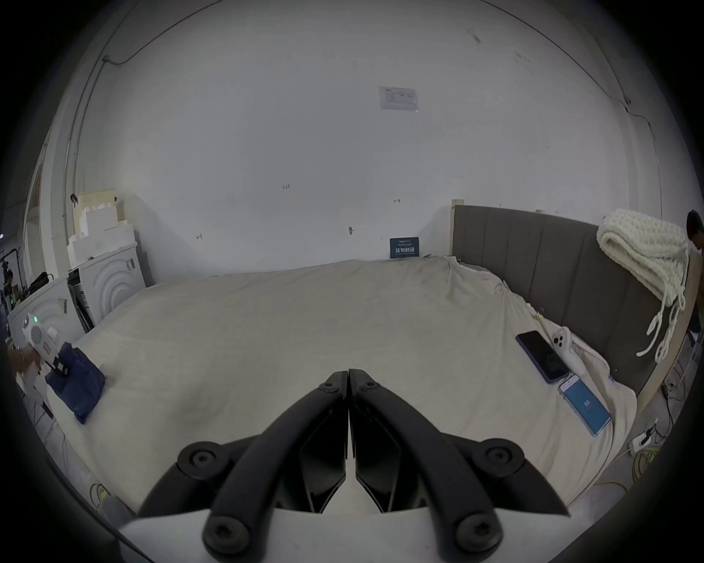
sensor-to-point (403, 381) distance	36.4cm
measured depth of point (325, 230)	113.9cm
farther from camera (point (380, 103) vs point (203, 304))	point (380, 103)
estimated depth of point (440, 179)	105.0cm
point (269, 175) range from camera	101.0cm
